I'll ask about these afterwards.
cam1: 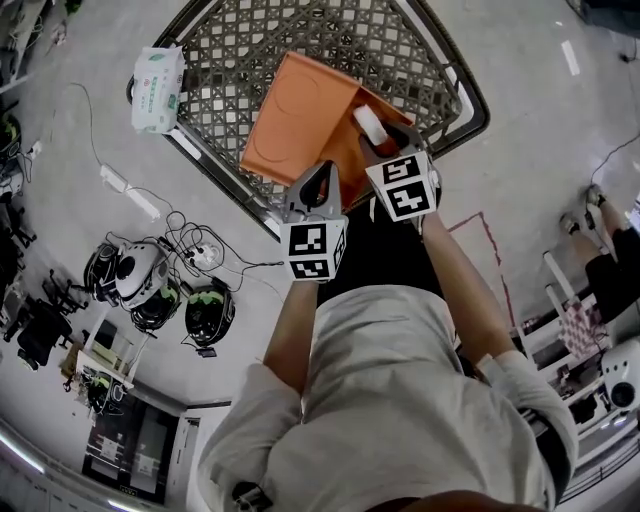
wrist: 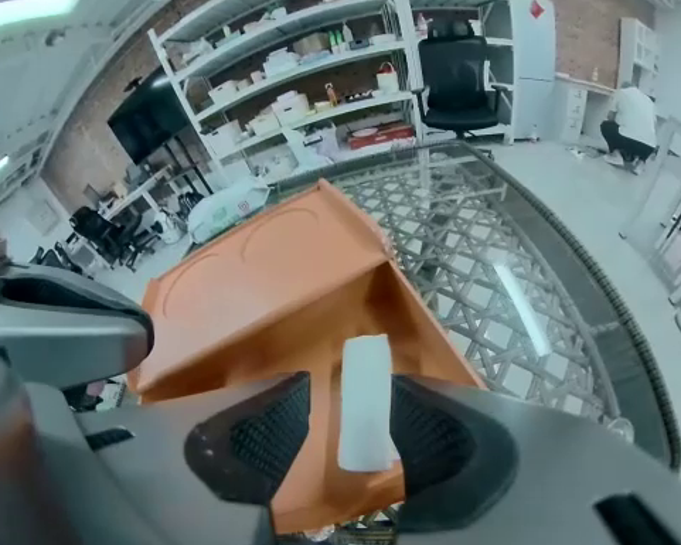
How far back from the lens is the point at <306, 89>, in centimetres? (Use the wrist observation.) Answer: 183.7 cm
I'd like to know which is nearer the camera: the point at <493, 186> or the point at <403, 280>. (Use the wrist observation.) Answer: the point at <403, 280>
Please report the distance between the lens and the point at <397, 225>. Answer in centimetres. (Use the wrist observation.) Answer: 28.7 cm
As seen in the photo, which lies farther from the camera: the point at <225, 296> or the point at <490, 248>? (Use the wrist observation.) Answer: the point at <490, 248>
